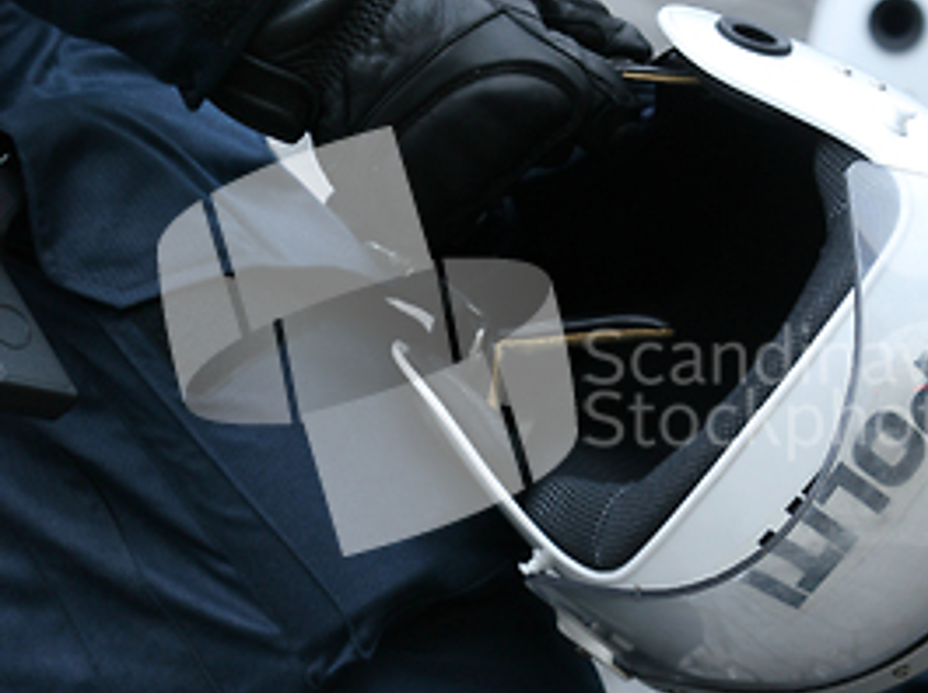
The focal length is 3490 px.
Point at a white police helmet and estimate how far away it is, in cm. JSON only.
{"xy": [800, 379], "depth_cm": 145.1}
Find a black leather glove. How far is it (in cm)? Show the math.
Pixel: (432, 61)
Endpoints: (264, 19), (635, 113)
Size in pixels = sqrt((635 - 264)**2 + (113 - 19)**2) = 383 px
Physical size ~ 15.9 cm
Distance = focal length * physical size / size in pixels = 3490 * 15.9 / 383 = 144.9 cm
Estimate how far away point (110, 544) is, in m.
1.486
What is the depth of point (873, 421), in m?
1.446
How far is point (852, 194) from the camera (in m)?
1.489
